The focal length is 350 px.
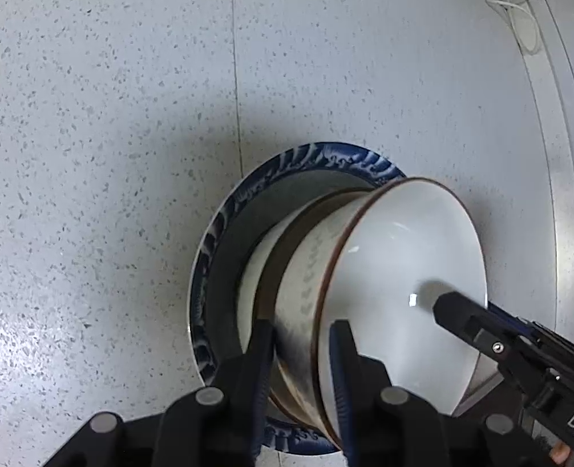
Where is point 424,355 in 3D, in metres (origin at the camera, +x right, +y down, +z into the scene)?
(0.081, 0.072, 0.189)

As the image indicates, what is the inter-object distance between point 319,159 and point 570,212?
60.7 cm

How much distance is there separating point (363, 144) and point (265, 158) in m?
0.097

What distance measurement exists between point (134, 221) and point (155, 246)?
2.0 cm

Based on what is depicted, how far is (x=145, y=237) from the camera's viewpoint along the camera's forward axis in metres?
0.204

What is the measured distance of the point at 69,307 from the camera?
0.178 meters

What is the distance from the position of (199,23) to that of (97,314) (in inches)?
8.43

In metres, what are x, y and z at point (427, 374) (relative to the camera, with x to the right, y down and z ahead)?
(0.083, 0.084, 0.186)

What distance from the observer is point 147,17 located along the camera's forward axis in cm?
20.4

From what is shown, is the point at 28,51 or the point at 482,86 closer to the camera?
the point at 28,51

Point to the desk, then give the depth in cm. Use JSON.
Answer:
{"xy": [79, 81], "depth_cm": 18.3}

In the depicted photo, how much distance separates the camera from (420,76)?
345 millimetres

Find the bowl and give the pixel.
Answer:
(392, 298)

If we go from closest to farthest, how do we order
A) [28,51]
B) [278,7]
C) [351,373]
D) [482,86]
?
[351,373]
[28,51]
[278,7]
[482,86]

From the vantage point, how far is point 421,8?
1.194 ft

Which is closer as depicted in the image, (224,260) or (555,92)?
(224,260)

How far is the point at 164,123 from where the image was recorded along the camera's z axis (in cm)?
21.3

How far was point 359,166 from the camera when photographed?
0.222m

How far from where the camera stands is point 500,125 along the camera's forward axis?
437 millimetres
